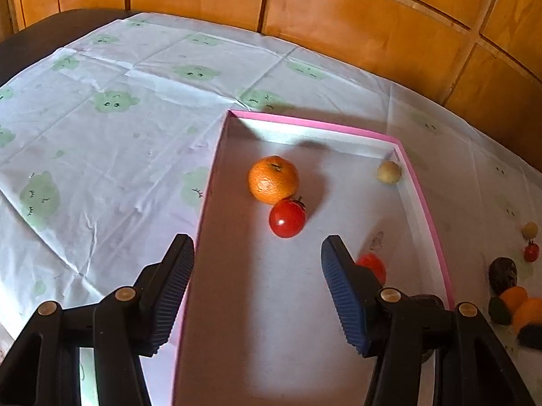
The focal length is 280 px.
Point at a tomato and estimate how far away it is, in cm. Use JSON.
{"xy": [287, 218], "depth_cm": 19.3}
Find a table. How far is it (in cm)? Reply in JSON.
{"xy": [86, 131], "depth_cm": 25.7}
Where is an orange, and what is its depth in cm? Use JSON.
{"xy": [273, 179], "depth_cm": 20.3}
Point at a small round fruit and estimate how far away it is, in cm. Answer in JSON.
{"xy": [388, 171], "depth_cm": 25.0}
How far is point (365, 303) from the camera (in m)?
0.071
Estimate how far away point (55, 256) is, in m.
0.162
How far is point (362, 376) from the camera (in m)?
0.137
